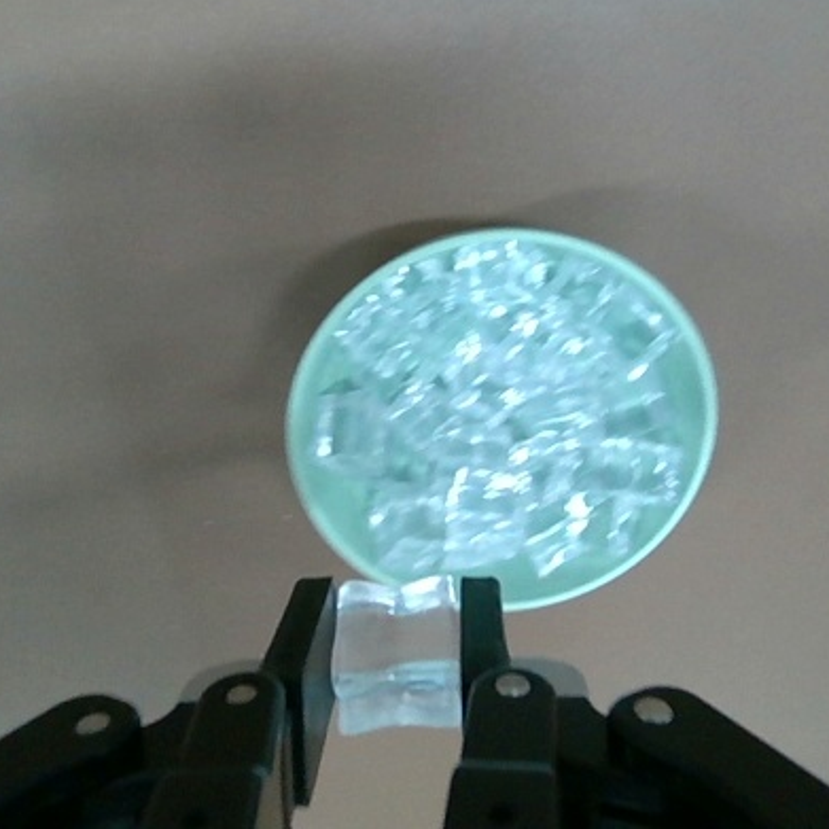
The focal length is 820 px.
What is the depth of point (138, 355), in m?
0.301
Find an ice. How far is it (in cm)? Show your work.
Position in the image: (395, 647)
Edges: (392, 588), (400, 725)
Apparent size = sqrt((400 - 392)^2 + (725 - 588)^2) = 137 px
Actual size ≈ 2.5 cm
Depth = focal length * actual size / apparent size = 820 * 2.5 / 137 = 15.0 cm
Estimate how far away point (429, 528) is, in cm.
27.7
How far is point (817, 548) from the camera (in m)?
0.340
